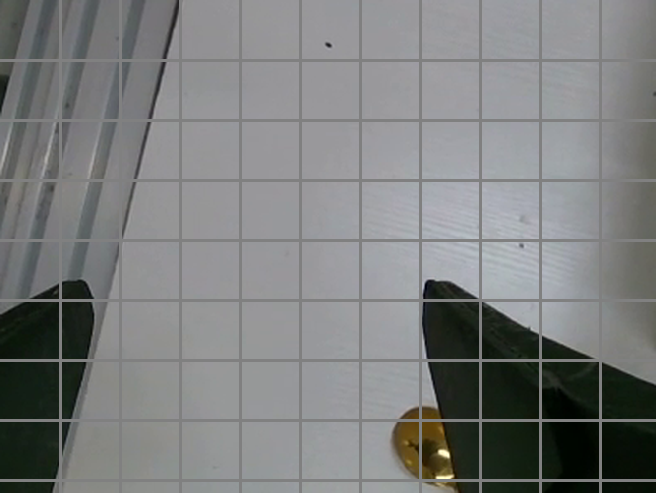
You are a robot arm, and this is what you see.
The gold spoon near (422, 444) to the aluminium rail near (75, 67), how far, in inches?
13.2 in
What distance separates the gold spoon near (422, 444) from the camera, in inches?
16.1 in
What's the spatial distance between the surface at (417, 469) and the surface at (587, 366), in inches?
13.2 in
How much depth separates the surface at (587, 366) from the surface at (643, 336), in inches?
13.3 in
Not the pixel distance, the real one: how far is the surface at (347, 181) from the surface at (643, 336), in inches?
8.5 in
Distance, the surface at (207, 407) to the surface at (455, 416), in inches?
11.7 in
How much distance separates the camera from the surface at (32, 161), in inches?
16.4 in
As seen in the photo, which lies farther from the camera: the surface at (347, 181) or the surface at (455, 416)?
the surface at (347, 181)
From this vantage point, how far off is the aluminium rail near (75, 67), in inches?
16.6 in
